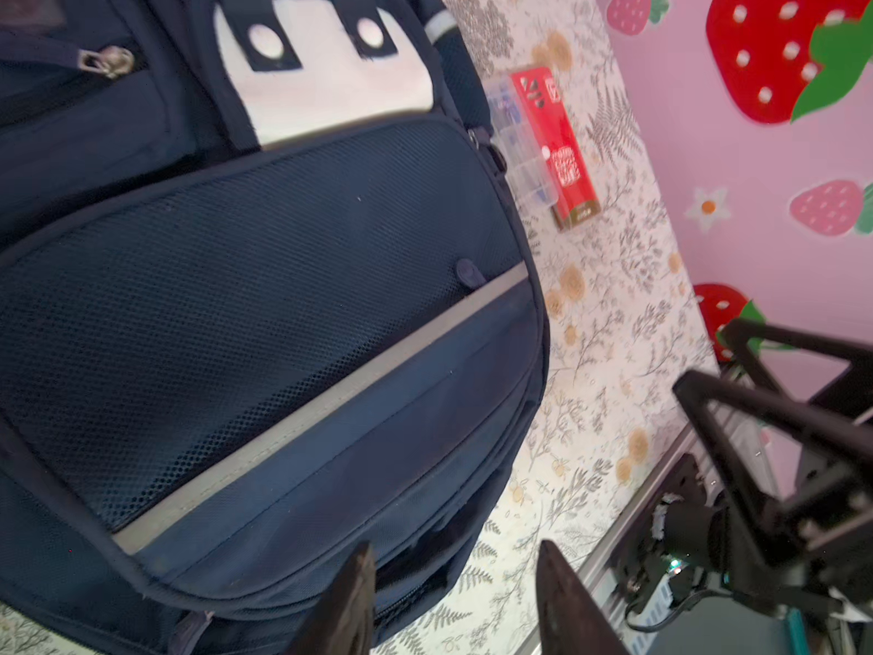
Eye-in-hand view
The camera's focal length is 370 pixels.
In a list sorted by increasing x-coordinate, would an object exactly at the image centre come before or after the bag at (247,321)?
=> After.
The pocket at (67,109) should sit in the middle of the final image. Adding canvas is not allowed, only trimming: which side, right or left?
=> Right.
Would a rightward sideways sweep of the gripper, in the camera's view, be the direction that could clip the pocket at (67,109)?
=> No.
